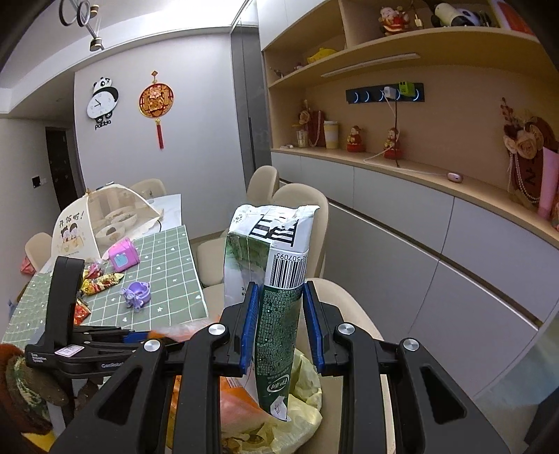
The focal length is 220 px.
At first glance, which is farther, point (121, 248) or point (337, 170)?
point (337, 170)

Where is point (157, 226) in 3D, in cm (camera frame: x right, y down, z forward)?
(-55.0, -4.0, 85.3)

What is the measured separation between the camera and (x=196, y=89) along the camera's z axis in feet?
5.567

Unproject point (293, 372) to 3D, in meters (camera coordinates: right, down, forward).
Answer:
(0.021, 0.217, 0.291)

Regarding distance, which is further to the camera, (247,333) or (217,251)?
(217,251)

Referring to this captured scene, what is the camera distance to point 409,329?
25.73 inches

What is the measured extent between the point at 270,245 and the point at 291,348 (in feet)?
0.230

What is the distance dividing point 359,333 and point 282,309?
48mm

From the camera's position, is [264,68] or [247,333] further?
[264,68]

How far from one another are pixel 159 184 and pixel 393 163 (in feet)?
5.428

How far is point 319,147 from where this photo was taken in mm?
1272

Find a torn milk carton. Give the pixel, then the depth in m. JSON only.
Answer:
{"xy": [275, 279], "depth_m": 0.107}

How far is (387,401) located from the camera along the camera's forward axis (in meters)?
0.145

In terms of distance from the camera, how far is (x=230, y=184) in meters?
2.279

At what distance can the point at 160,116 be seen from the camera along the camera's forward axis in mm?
1666

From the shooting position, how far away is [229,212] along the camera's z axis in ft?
7.891

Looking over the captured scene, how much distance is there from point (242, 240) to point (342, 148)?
1235 millimetres

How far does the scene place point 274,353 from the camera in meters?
0.117
